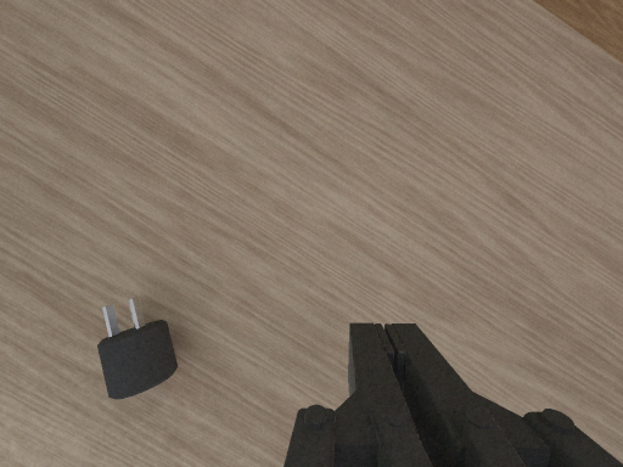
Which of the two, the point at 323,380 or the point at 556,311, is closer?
the point at 323,380

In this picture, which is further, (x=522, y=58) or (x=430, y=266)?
(x=522, y=58)

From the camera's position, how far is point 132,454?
0.149 meters

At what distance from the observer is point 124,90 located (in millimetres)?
168

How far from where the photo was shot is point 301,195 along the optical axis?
6.84 inches

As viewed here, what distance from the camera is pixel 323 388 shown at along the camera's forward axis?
16.3 centimetres

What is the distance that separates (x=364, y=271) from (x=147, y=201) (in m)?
0.140

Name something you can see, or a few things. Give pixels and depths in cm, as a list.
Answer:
- plug [135, 353]: 12.7 cm

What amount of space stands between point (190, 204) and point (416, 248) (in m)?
0.146

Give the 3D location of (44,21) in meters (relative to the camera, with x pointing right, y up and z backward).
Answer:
(-0.165, 0.131, -0.167)

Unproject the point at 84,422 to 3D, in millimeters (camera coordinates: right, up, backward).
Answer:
(-124, -103, -148)

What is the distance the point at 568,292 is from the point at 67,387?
12.47 inches

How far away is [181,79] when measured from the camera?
0.173 metres

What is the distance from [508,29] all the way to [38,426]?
1.294 feet

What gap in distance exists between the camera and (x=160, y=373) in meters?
0.132

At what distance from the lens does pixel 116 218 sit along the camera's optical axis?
160mm

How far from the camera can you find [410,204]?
7.14 inches

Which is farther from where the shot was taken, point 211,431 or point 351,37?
point 351,37
